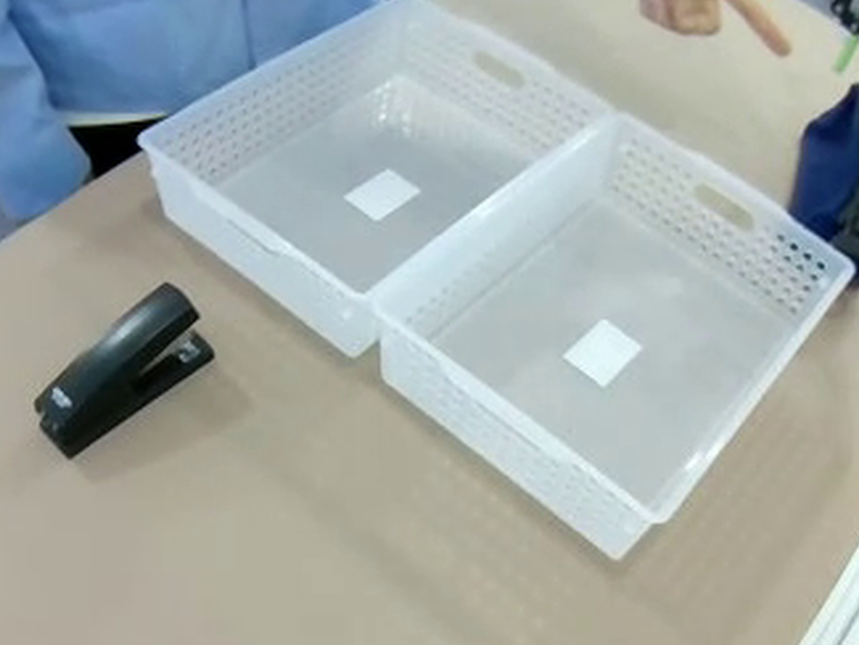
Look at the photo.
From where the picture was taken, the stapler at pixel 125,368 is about 562 millimetres away.
